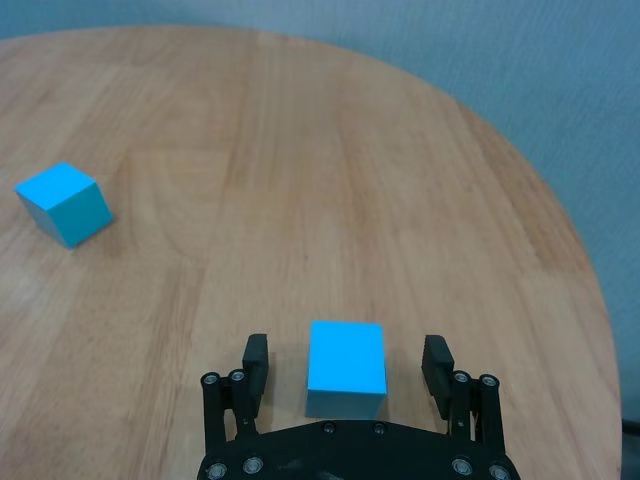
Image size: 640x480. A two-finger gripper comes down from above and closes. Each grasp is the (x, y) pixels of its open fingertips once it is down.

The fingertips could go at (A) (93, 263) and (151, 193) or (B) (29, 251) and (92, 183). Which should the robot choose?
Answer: B

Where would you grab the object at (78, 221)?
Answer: [[30, 251], [120, 192]]

